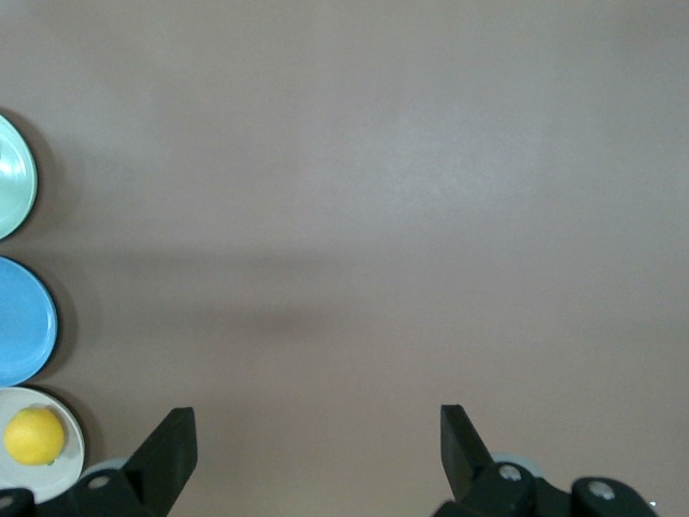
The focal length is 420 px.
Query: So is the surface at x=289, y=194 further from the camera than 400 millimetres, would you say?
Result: Yes
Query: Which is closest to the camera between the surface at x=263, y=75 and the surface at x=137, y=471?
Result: surface at x=137, y=471
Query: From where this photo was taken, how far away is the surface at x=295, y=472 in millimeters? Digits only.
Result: 628
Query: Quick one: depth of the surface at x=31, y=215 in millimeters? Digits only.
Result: 593
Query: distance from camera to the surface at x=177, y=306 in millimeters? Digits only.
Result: 604
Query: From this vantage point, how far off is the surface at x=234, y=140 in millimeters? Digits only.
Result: 574
